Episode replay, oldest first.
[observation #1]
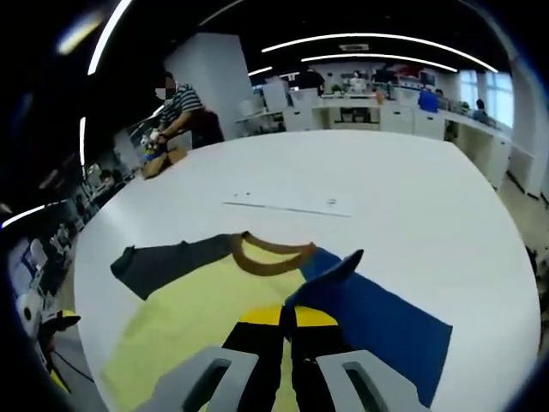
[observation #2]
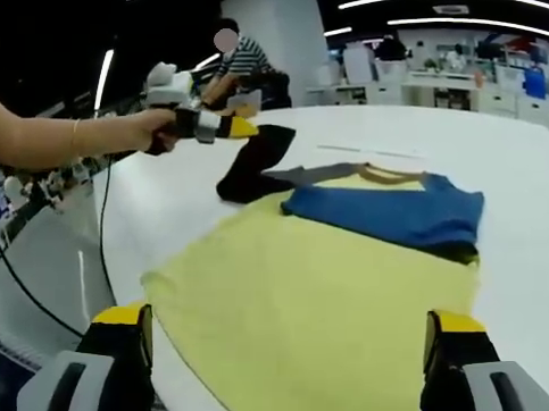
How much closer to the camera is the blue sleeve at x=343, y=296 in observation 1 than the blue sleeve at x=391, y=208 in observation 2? 11.4 centimeters
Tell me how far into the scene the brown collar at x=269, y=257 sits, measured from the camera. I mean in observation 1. approx. 25.9 centimeters
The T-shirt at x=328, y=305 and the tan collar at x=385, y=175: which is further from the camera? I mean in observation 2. the tan collar
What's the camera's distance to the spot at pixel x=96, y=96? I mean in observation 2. approx. 341.6 centimeters
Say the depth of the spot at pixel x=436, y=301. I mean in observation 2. approx. 17.5 centimeters
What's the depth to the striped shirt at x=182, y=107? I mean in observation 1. approx. 106.8 centimeters
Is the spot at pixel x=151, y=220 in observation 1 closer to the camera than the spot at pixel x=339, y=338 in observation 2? no
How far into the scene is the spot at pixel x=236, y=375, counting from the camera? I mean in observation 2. approx. 16.8 centimeters
